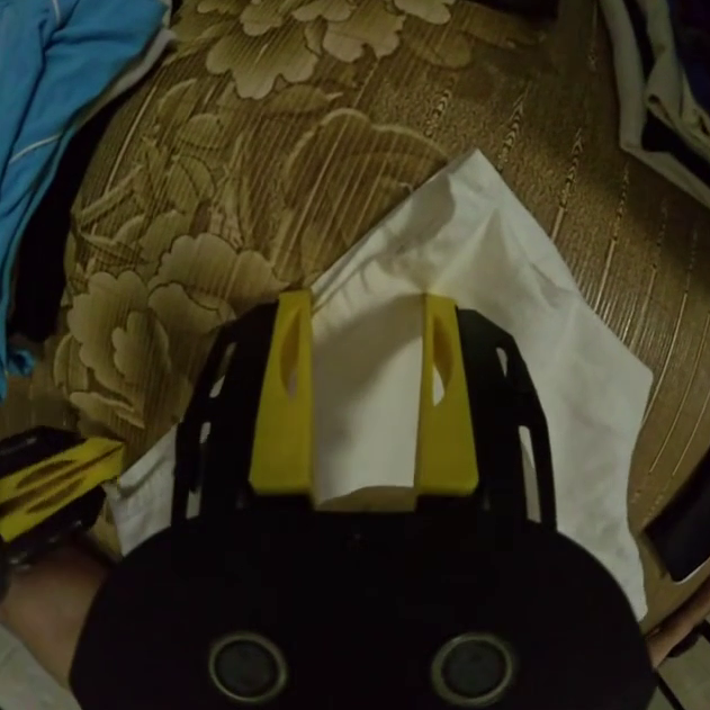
What's the distance from my viewpoint to the point at column 318, row 271? [cm] Reply in plain English. Its depth is about 20.1 cm.
What's the distance from my viewpoint to the point at column 133, row 420? [cm] Reply in plain English. Its depth is about 23.4 cm.
What's the distance from my viewpoint to the point at column 412, row 54? [cm] Reply in plain English. Its depth is about 16.5 cm.
What's the distance from my viewpoint to the point at column 646, row 255? [cm] Reply in plain English. Its depth is about 19.2 cm.
What's the distance from my viewpoint to the point at column 125, row 294? [cm] Reply in plain English. Its depth is about 21.0 cm.
What's the distance from my viewpoint to the point at column 123, row 81? [cm] Reply in plain English. Its depth is about 14.5 cm.
What's the straight distance from the point at column 646, row 255 over to the point at column 349, row 87? [cm] Reply in plain English. That's roughly 28.1 cm.
